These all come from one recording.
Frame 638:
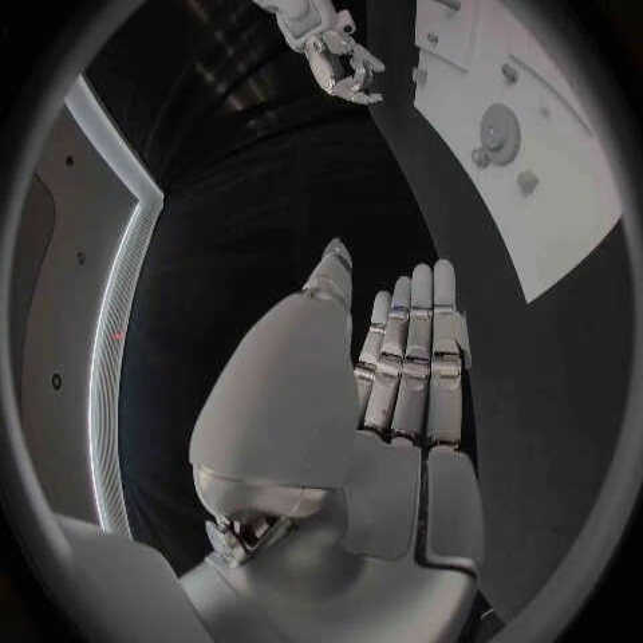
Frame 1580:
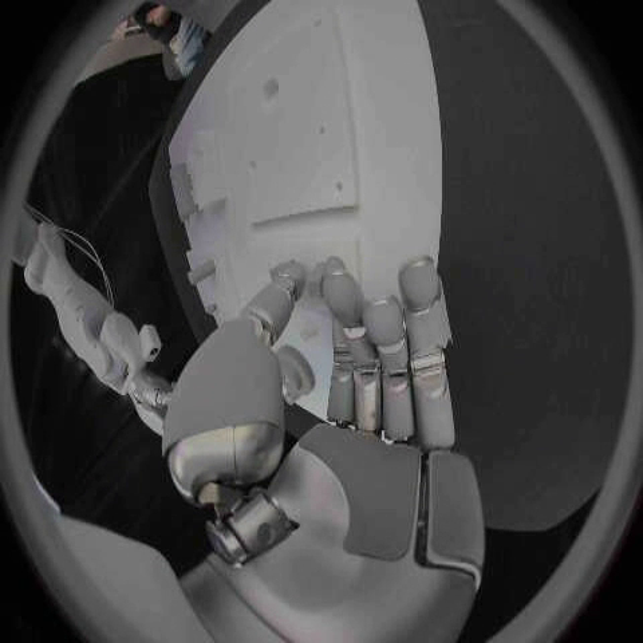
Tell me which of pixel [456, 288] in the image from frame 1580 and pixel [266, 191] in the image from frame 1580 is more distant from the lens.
pixel [266, 191] in the image from frame 1580
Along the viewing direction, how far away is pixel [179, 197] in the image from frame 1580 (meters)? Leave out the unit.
0.175
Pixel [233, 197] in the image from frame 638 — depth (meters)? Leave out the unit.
0.941
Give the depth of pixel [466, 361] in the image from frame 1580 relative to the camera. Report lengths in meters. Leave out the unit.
0.116
